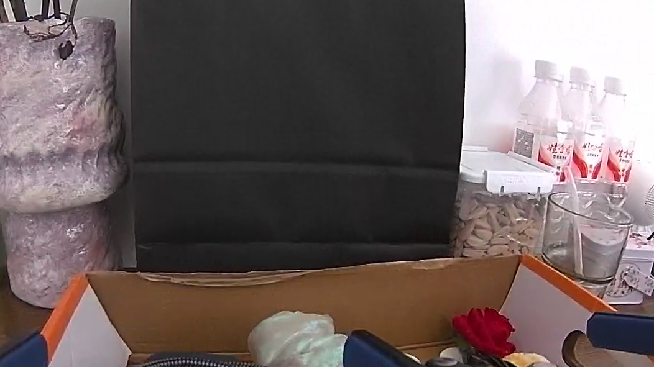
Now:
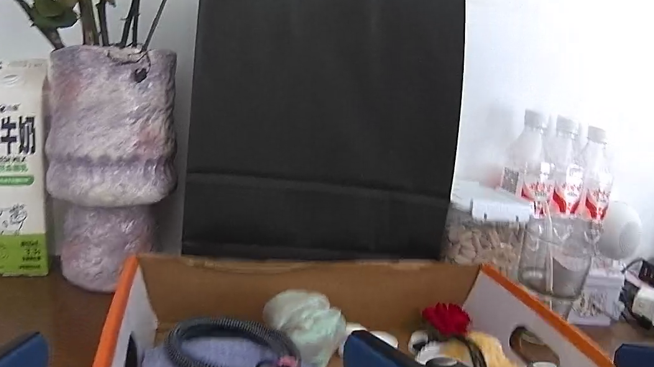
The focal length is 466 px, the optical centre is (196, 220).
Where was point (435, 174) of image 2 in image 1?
[439, 142]
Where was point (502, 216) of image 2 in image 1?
[520, 187]
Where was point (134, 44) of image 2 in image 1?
[57, 15]
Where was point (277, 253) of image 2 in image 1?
[252, 251]
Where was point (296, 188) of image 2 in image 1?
[268, 170]
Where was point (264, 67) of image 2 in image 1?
[217, 25]
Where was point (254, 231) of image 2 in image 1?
[222, 227]
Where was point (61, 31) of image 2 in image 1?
out of view
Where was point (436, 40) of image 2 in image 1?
out of view
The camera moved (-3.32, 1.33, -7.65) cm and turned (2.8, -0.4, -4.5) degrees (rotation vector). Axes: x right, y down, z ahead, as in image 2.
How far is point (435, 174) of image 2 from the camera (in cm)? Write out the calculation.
In image 1: (439, 142)
Lens distortion: too large to triangulate
Estimated depth ≈ 39.0 cm
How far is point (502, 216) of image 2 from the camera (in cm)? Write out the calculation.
In image 1: (520, 187)
Lens distortion: too large to triangulate
Estimated depth ≈ 39.0 cm
